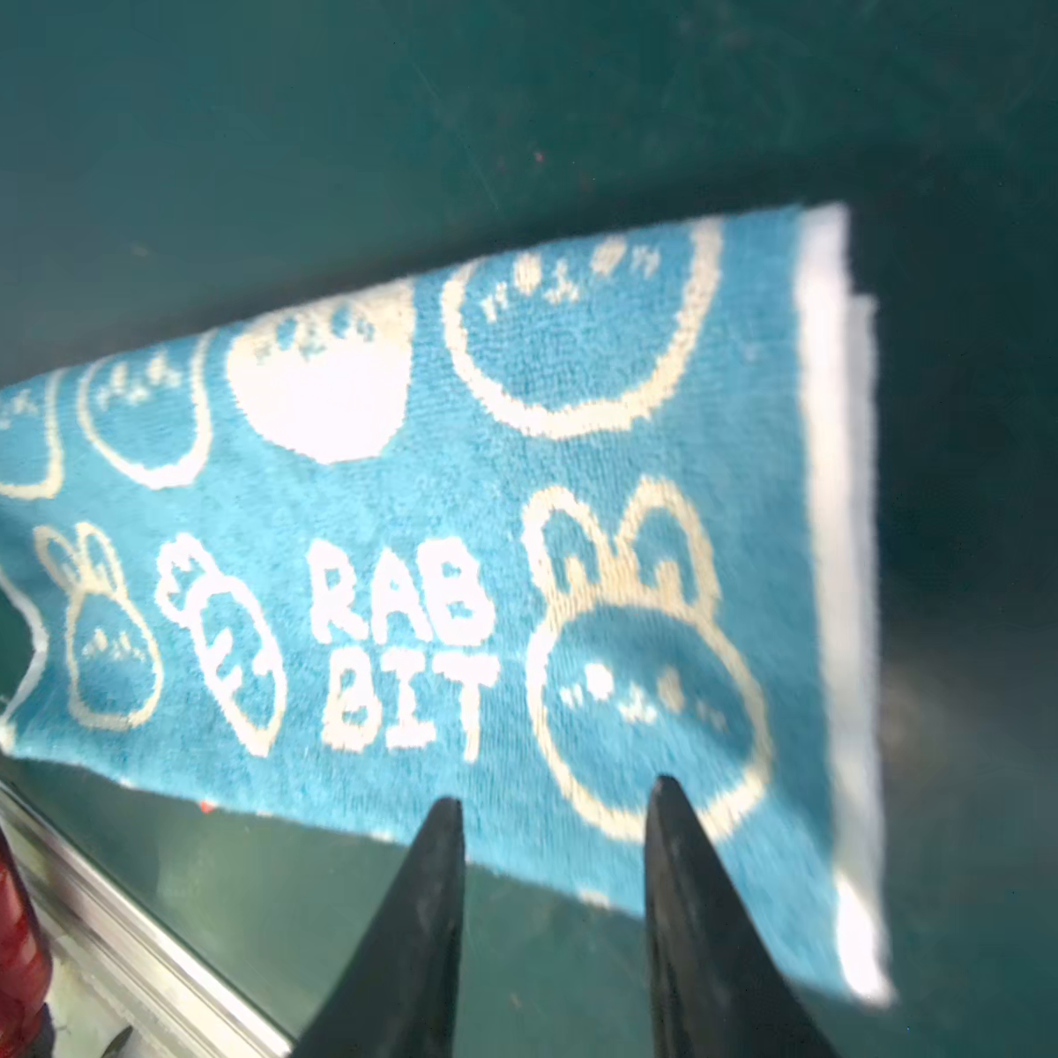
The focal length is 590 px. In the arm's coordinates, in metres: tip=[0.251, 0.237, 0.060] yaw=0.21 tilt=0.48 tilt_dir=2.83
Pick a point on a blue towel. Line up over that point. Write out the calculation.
Blue towel: at (451, 531)
Spot straight below the gripper: (581, 722)
Offset right in the image ≈ -0.029 m
Offset up in the image ≈ 0.035 m
Image right, in the arm's axes = (cos(yaw), sin(yaw)) = (cos(0.21), sin(0.21)) = (0.978, 0.208)
Image up, in the arm's axes = (-sin(yaw), cos(yaw)) = (-0.208, 0.978)
Move = offset right × image right + offset up × image up = -0.029 × (0.978, 0.208) + 0.035 × (-0.208, 0.978) = (-0.036, 0.028) m
New position = tip + move = (0.251, 0.237) + (-0.036, 0.028) = (0.215, 0.265) m
Distance to move = √((-0.036)² + 0.028²) = 0.046 m
Lined up before moving (within 0.02 m)? 0.046 ≥ 0.02, so no
